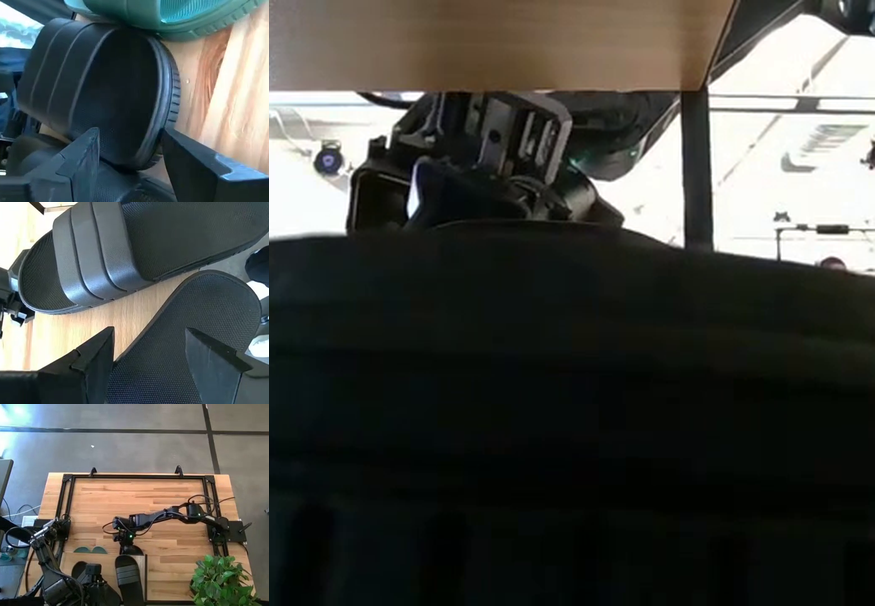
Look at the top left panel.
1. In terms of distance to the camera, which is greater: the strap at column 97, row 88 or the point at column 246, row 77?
the strap at column 97, row 88
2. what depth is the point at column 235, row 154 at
10.5 cm
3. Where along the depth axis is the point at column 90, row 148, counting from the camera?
7.8 cm
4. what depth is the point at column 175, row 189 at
9.0 cm
